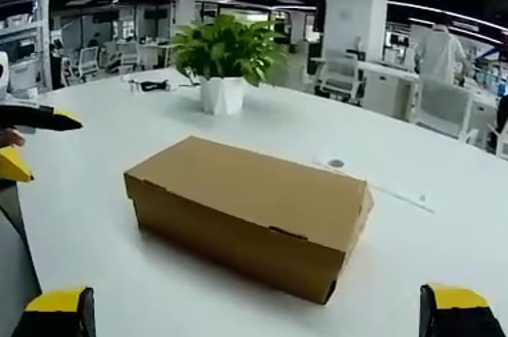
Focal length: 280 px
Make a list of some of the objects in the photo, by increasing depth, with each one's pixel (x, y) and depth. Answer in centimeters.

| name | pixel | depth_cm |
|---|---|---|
| brown cardboard box | [289, 227] | 27.9 |
| green potted plant | [225, 53] | 76.6 |
| white office chair | [443, 108] | 170.1 |
| white office chair | [338, 77] | 330.8 |
| white office chair | [87, 64] | 460.2 |
| white office chair | [129, 53] | 542.0 |

